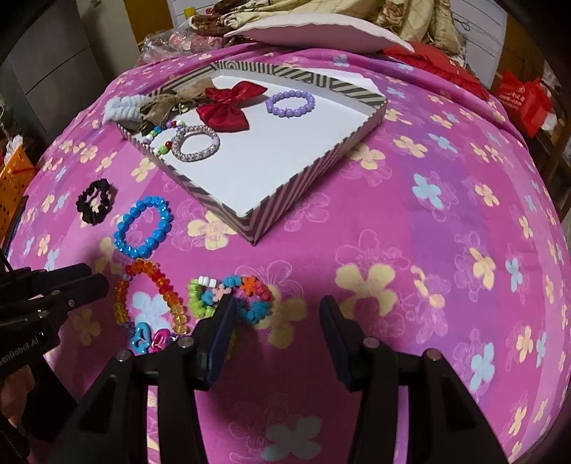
[INFO] lens-to-point at <335, 135> distance: 8.1 inches
[INFO] closer to viewer the point at <147, 333> vs the point at <395, 186>: the point at <147, 333>
[INFO] distance camera to the point at <241, 326>: 5.2 inches
[INFO] the point at <362, 287> camera distance: 5.3 inches
